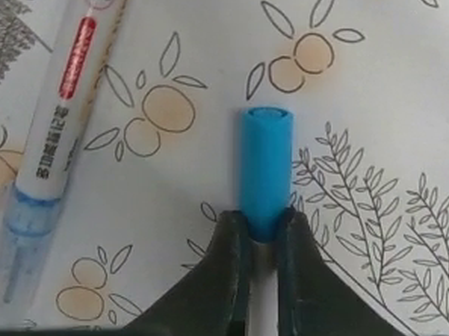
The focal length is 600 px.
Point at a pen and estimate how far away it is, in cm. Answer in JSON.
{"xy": [24, 212], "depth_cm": 13.9}
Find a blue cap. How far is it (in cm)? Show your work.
Pixel: (263, 144)
Edges: (238, 173), (290, 175)
Size in pixels = √((290 − 238)² + (175 − 173)²) = 52 px
Physical size ≈ 1.2 cm
Distance = focal length × physical size ÷ size in pixels = 600 × 1.2 ÷ 52 = 13.8 cm
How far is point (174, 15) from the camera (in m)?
0.14
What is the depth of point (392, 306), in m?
0.16
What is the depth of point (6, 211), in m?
0.14
